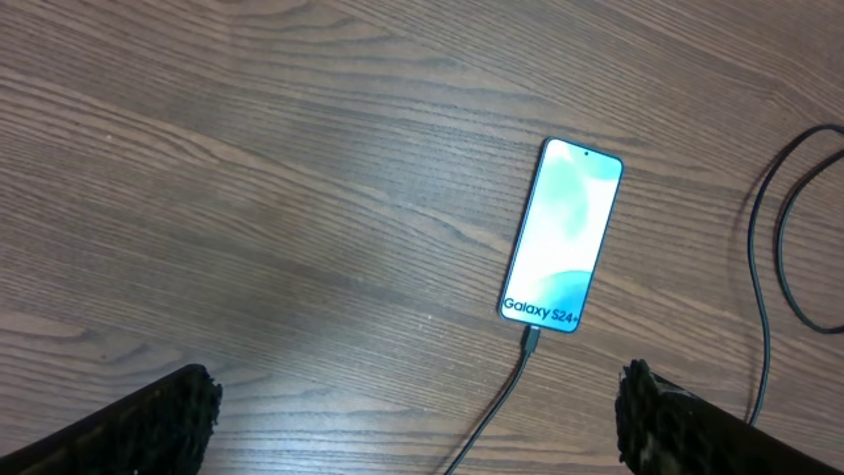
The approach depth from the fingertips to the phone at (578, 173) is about 27.8 cm.
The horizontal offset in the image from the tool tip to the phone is 13.1 cm right.
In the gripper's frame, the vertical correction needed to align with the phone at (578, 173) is 3.8 cm down.
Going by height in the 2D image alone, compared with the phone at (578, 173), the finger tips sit lower.
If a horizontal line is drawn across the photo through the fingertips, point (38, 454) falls below it.
